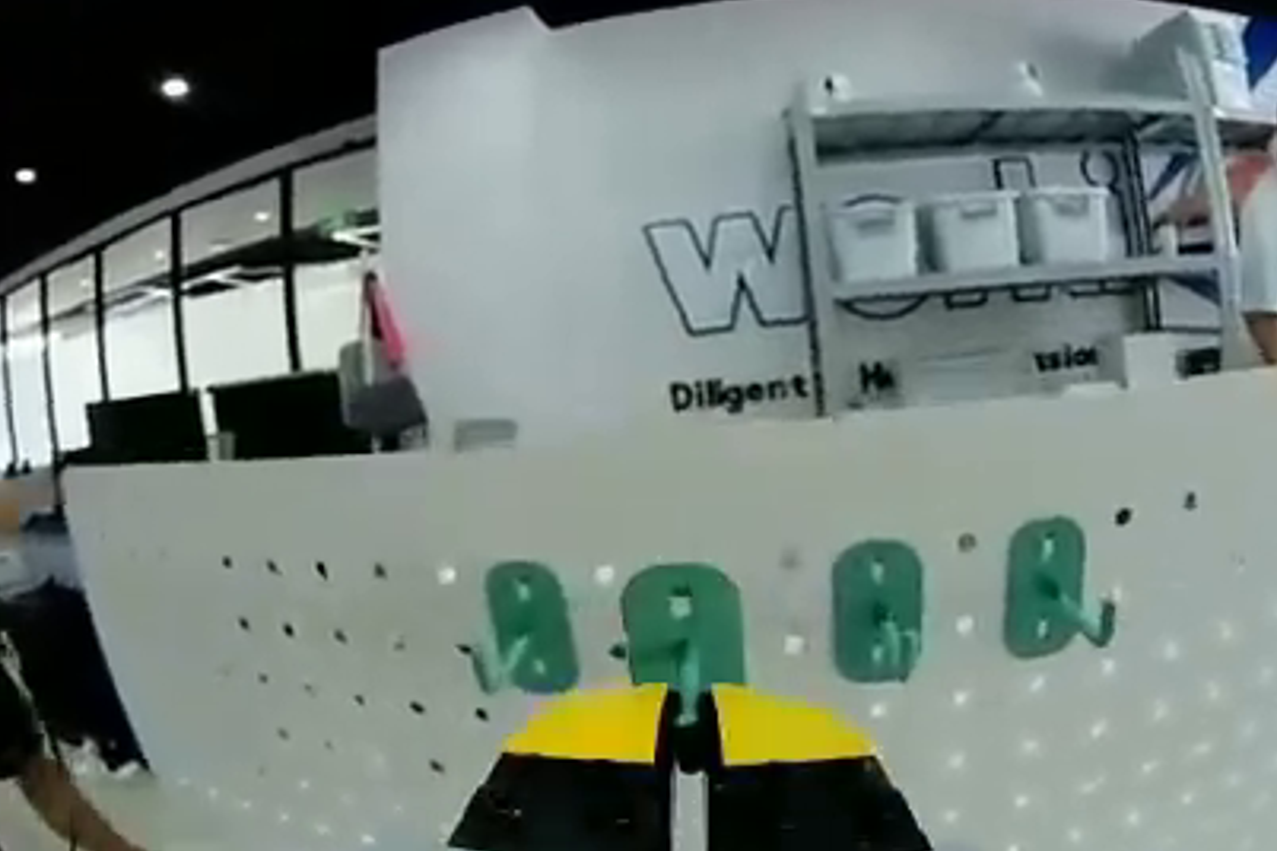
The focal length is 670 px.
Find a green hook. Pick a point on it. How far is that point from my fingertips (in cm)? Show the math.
Where the fingertips would meet: pixel (747, 650), depth ≈ 12.8 cm
Green hook: pixel (681, 630), depth ≈ 13.2 cm
Ahead = object depth − fingertip depth = 13.2 − 12.8 = 0.4 cm
Right of the fingertips ≈ -1.3 cm
Down from the fingertips ≈ -0.3 cm
Straight-line distance = √(ahead² + right² + down²) = √(0.4² + (-1.3)² + (-0.3)²) = 1.4 cm
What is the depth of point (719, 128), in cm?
254.4
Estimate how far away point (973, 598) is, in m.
0.174
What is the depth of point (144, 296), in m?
3.461
